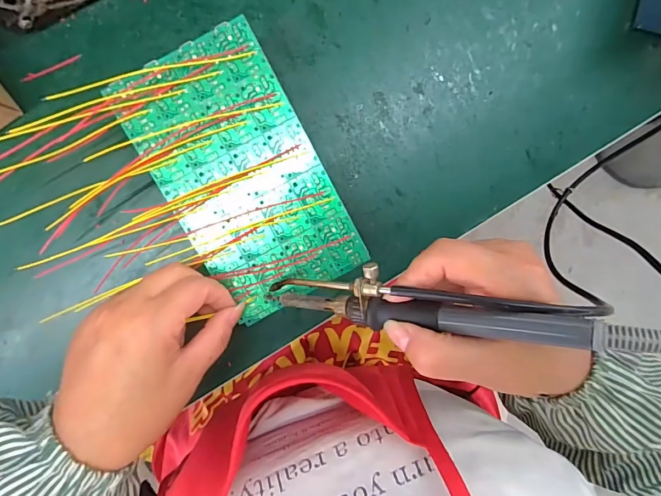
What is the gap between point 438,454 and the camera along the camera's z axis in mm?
224

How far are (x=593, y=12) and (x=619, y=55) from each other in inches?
1.69

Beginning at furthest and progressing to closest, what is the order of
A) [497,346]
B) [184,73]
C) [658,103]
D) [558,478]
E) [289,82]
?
1. [658,103]
2. [289,82]
3. [184,73]
4. [558,478]
5. [497,346]

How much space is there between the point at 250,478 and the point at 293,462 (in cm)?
2.7

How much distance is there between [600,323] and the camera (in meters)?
0.17

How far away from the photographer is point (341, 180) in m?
0.34

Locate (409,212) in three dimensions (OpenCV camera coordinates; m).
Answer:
(0.067, -0.030, 0.342)

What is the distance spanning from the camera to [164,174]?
0.27 metres

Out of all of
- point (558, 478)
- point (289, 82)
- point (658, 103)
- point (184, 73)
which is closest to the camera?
point (558, 478)

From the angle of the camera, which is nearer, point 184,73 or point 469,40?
point 184,73

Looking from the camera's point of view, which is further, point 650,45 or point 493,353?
point 650,45

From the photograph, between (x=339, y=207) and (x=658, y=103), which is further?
(x=658, y=103)

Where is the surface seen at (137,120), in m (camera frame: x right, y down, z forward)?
(-0.125, -0.082, 0.266)

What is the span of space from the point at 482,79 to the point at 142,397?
337mm

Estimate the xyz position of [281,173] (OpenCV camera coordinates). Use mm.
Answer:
(-33, -51, 278)

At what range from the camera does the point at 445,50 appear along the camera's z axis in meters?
0.33

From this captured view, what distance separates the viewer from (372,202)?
1.119 feet

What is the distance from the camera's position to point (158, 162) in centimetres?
27.1

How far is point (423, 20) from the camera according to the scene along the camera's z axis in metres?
0.33

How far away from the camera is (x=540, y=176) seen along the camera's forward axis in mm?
351

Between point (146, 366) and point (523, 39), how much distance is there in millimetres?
372

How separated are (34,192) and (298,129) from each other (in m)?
0.22

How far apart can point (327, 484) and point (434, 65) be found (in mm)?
317
